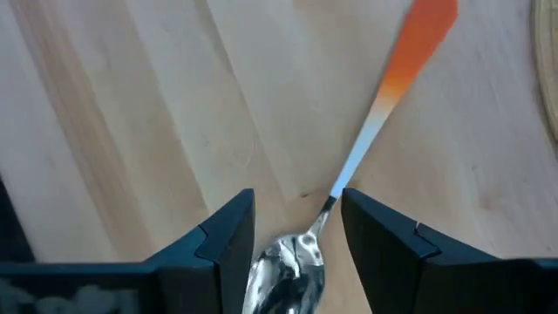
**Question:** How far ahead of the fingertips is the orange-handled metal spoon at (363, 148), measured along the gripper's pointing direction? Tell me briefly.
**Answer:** About 42mm, forward only.

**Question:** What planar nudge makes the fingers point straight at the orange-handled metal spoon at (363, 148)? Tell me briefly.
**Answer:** 33mm right and 8mm up, roughly.

